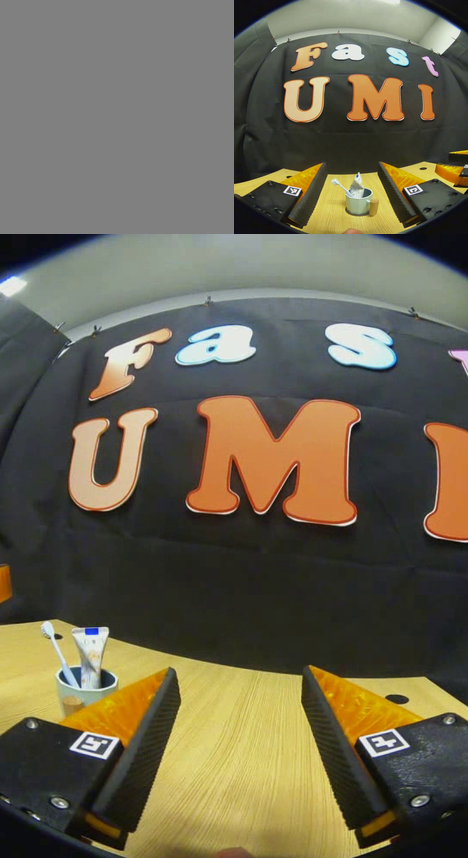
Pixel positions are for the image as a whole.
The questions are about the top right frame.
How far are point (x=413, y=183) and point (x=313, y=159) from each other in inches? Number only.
24
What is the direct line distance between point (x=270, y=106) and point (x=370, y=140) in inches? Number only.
28
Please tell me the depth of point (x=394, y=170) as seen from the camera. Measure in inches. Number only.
4
